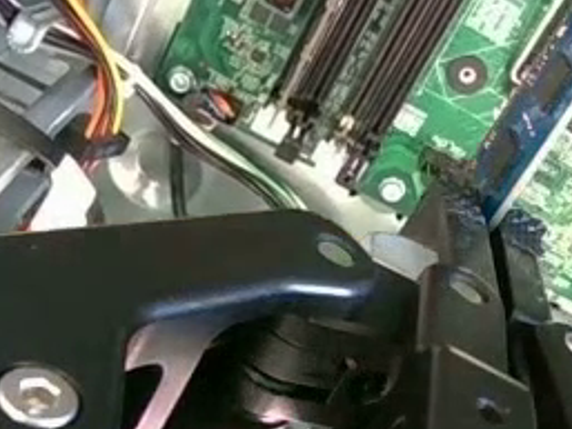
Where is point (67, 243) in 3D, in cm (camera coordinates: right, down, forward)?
(-2.2, 0.3, 9.5)

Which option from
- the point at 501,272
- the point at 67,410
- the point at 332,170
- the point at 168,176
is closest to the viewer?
the point at 67,410

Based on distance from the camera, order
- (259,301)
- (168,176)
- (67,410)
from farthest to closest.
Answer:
1. (168,176)
2. (259,301)
3. (67,410)

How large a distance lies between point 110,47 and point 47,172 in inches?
2.52

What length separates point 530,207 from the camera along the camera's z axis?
0.915 feet

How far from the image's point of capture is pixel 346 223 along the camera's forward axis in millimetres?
299

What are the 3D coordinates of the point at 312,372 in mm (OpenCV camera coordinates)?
(3, 20, 111)

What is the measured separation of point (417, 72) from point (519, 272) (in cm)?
13.2

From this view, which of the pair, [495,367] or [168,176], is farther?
[168,176]

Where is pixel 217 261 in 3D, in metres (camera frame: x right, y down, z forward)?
(-0.008, 0.005, 0.102)

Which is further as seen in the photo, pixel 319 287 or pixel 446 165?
pixel 446 165

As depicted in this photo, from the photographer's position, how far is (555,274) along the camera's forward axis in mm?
288

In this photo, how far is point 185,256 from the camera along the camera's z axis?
10.0cm

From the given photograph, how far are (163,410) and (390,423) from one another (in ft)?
0.082

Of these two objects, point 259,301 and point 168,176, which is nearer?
point 259,301

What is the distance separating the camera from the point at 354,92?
26.4 centimetres

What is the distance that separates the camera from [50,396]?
7.5 cm

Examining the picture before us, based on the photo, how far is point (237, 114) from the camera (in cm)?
27.6

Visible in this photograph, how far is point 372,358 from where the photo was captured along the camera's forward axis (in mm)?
112

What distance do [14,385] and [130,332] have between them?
0.015 meters

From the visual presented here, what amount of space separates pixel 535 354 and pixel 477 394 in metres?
0.029

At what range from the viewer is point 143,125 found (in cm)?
29.0
